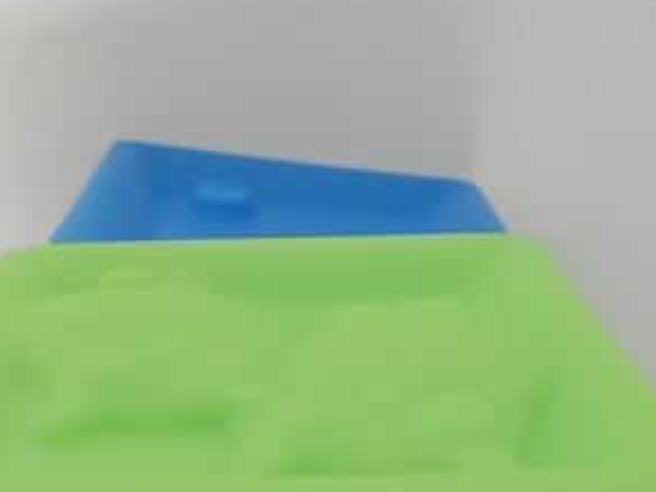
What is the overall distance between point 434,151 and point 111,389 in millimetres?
92

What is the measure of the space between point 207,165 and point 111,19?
2.4 cm

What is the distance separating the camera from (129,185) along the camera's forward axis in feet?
0.476

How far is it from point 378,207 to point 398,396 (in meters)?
0.073

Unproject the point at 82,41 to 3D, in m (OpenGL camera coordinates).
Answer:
(-0.034, 0.028, -0.158)

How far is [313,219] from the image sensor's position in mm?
145

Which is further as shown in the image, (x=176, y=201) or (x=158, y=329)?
(x=176, y=201)

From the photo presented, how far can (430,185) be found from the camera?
0.161 metres

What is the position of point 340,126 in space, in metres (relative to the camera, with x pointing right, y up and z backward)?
(0.002, 0.017, -0.162)

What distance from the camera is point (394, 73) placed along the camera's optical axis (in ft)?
0.524

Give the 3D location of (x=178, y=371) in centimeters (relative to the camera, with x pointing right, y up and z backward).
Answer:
(-1.1, -0.9, -8.2)

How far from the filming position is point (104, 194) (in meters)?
0.138

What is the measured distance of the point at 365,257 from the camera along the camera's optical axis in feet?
0.329

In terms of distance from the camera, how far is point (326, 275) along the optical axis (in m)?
0.098

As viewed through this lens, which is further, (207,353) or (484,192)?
(484,192)

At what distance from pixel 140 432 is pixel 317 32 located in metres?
0.092

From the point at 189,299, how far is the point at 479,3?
0.082m

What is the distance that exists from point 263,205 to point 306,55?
2.5cm

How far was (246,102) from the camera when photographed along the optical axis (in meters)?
0.160

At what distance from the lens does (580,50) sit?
159 millimetres
